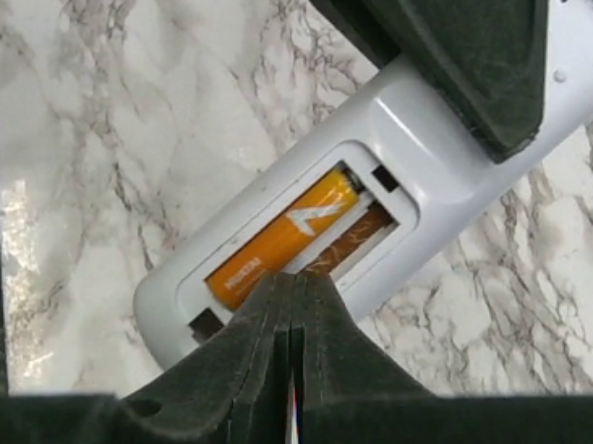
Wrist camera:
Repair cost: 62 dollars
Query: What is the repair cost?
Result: 62 dollars
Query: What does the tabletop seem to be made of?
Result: Marble or marble-look material
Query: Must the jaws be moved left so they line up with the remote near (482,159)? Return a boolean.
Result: False
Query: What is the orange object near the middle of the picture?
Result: It is a battery.
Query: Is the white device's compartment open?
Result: Yes, its compartment is open.
